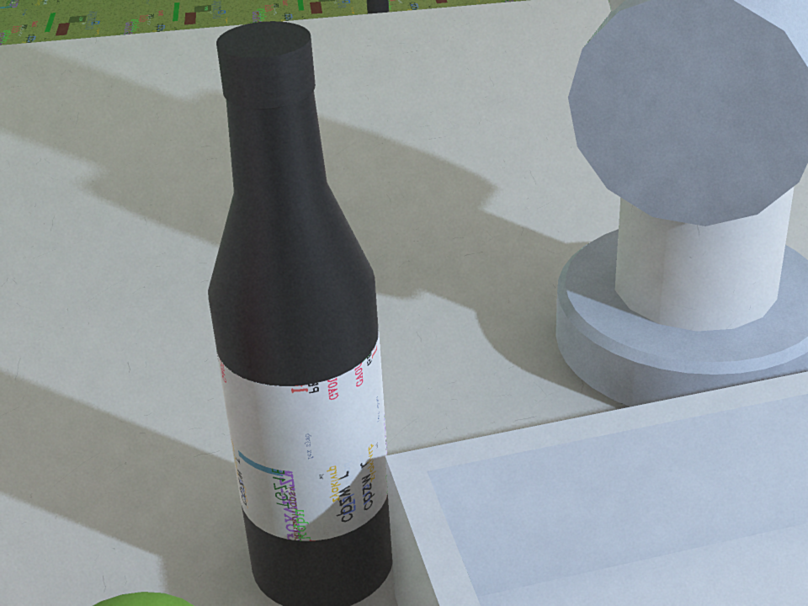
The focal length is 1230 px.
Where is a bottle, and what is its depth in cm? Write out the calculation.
Position in the image: (297, 338)
Endpoints: (212, 320), (376, 308)
Apparent span = √((376 - 212)² + (320 - 308)²) = 164 px
True span ≈ 5.8 cm
Depth = focal length × true span / apparent span = 1230 × 5.8 / 164 = 43.5 cm
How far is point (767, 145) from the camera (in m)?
0.50
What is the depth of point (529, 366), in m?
0.62
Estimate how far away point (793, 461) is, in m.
0.50
